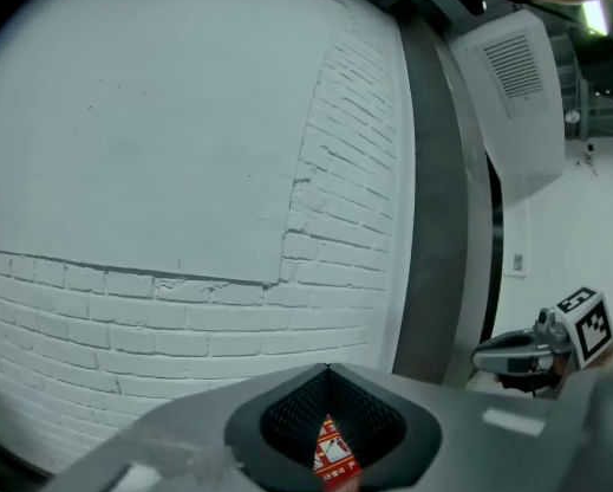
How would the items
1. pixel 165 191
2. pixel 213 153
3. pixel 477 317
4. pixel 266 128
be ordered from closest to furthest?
pixel 165 191 → pixel 213 153 → pixel 266 128 → pixel 477 317

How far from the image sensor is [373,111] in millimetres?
580

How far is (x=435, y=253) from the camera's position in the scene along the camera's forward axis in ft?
1.617

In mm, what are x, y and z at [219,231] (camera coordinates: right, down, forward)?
(-185, -34, 363)

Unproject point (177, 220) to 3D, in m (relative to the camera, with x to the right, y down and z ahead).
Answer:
(-0.264, -0.058, 0.329)

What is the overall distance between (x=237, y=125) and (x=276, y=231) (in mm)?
274

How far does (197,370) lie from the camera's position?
320mm

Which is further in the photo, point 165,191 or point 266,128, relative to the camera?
point 266,128

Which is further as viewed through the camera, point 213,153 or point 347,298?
point 347,298

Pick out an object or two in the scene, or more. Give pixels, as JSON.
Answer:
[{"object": "red box", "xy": [334, 464]}]

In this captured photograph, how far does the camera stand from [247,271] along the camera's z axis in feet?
1.252

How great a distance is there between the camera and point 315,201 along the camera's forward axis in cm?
46.5

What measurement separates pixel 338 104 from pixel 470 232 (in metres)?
0.578

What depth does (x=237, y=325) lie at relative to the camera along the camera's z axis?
14.53 inches

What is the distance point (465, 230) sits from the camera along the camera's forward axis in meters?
0.416

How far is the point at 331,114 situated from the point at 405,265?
21.88 inches

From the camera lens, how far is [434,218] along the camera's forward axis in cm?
51.6

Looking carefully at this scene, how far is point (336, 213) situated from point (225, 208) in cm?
28.2
